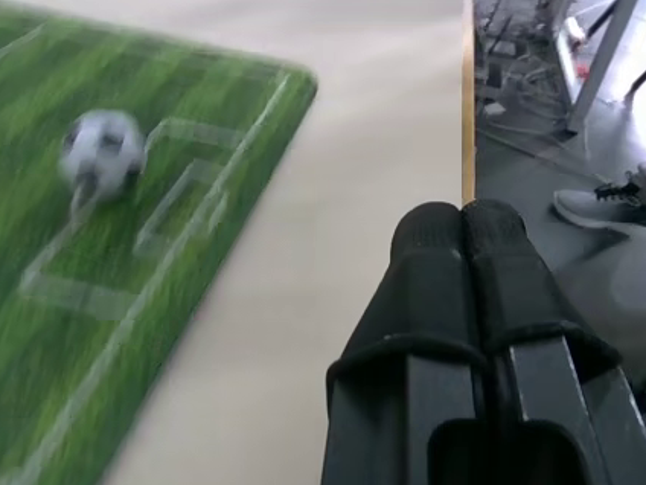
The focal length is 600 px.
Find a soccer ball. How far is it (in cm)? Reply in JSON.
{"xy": [102, 148], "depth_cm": 17.8}
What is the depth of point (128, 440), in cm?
12.9
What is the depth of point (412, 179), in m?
0.218
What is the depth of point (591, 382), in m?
0.066
